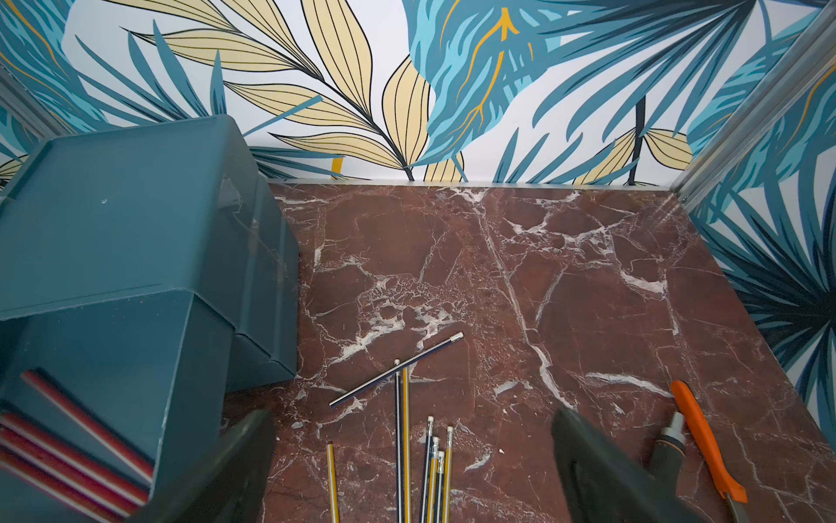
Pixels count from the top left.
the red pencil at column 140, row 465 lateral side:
Left.
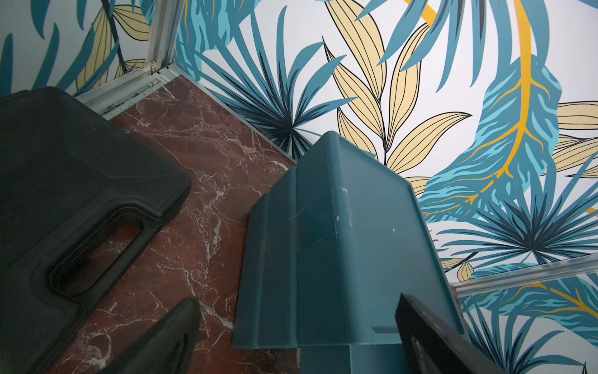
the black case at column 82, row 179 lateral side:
Left.
